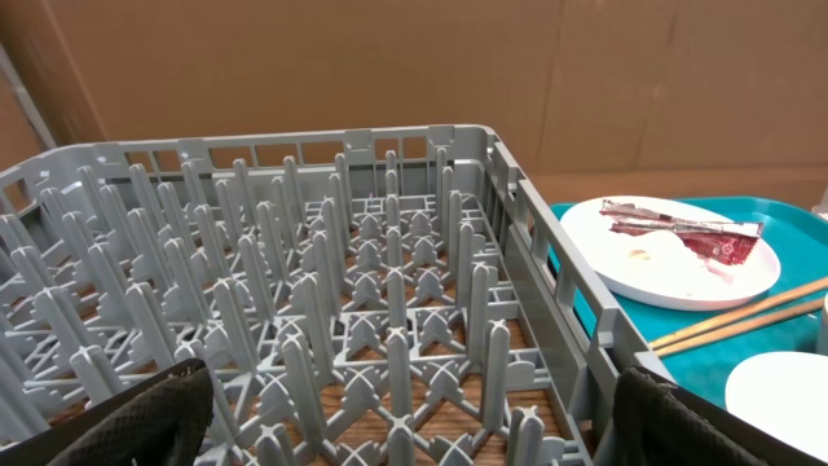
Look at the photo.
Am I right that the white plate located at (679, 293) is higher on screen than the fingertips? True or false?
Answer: True.
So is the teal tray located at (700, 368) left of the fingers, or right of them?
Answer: Pretty sure it's right.
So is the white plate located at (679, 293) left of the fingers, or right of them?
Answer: Pretty sure it's right.
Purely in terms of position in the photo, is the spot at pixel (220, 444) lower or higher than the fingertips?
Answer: The spot at pixel (220, 444) is lower in the photo.
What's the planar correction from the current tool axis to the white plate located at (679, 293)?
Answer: The gripper should go 22.4 cm right and 12.8 cm down.
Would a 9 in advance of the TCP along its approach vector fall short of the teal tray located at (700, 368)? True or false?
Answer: false
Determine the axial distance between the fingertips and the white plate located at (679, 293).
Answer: Estimated 22.4 cm.
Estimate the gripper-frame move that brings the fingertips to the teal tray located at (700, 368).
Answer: In the end effector's own frame, reaching the teal tray located at (700, 368) takes a move of 20.3 cm right, 14.3 cm down and 15.3 cm forward.
